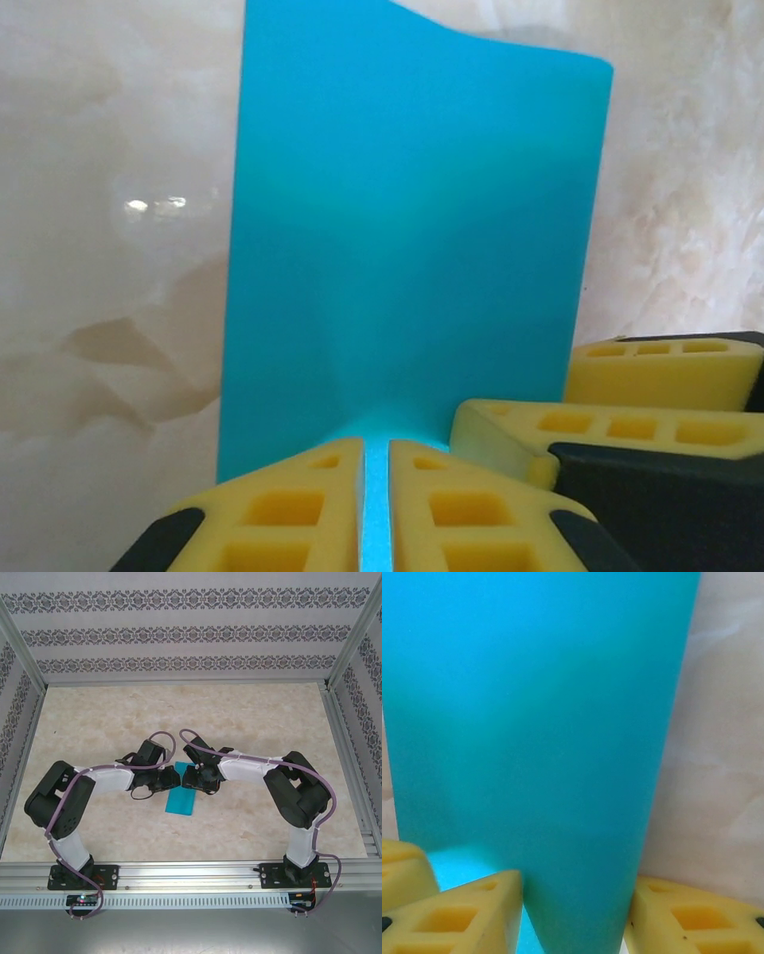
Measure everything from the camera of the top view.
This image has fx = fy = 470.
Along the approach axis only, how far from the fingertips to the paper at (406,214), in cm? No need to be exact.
Approx. 3 cm.

